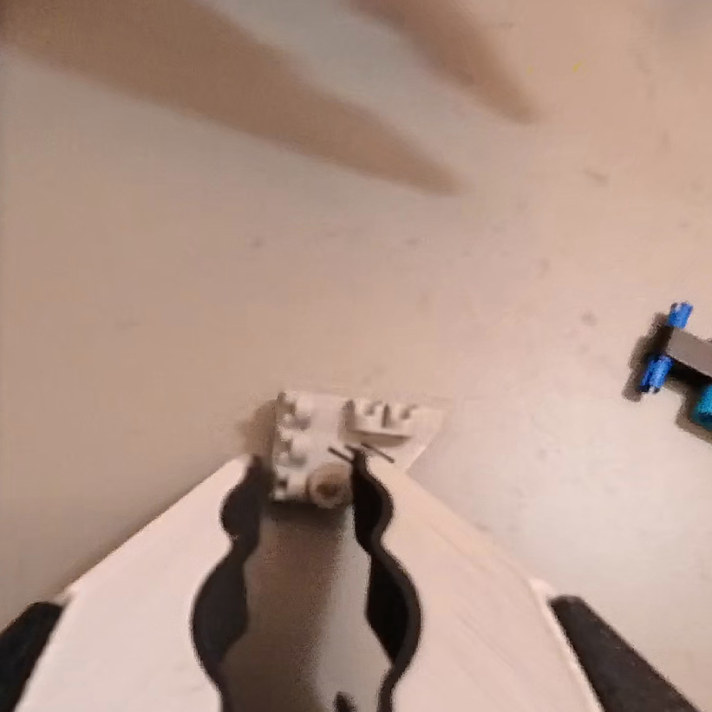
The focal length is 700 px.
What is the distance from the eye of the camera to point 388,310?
17.7 cm

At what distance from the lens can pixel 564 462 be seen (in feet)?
0.56

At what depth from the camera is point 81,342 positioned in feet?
0.53

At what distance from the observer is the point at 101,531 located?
5.73 inches

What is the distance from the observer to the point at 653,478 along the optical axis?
17.1 cm

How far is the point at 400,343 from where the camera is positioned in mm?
174

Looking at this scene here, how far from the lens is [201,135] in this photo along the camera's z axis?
186 millimetres

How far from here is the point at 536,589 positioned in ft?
0.30
